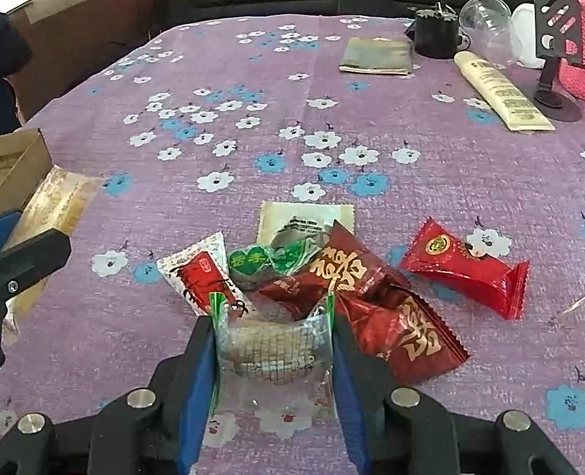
<question>Please estimate how far the point at x=220, y=223 lies from the point at x=404, y=175.
A. 128 mm
B. 64 mm</question>
<answer>A.</answer>
<question>Compared with the point at x=220, y=223, is the point at x=241, y=79 farther from the camera?
A. Yes
B. No</question>
<answer>A.</answer>
<question>Compare the depth of the point at x=282, y=95 and the point at x=404, y=175; which is closer to the camera?
A. the point at x=282, y=95
B. the point at x=404, y=175</question>
<answer>B.</answer>
<question>Is the point at x=16, y=93 nearer to the point the photo was taken from than the point at x=512, y=182?
A. No
B. Yes</question>
<answer>A.</answer>
<question>What's the range from the camera to the point at x=258, y=441?
A. 141 mm
B. 234 mm
C. 85 mm</question>
<answer>A.</answer>
